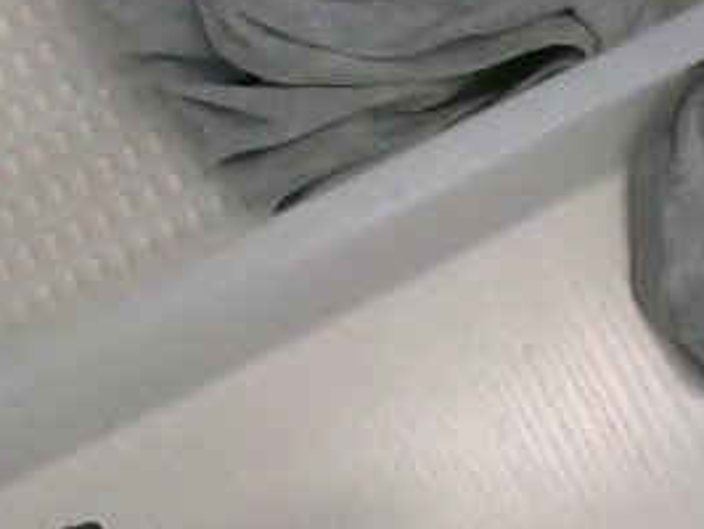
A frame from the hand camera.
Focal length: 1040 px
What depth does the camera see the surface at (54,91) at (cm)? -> 38.2 cm
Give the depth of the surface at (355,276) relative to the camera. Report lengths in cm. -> 36.5 cm
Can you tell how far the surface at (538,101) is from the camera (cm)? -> 27.5 cm
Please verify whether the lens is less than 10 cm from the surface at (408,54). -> nope
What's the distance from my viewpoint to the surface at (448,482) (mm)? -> 351 mm
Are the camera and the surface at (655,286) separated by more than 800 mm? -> nope
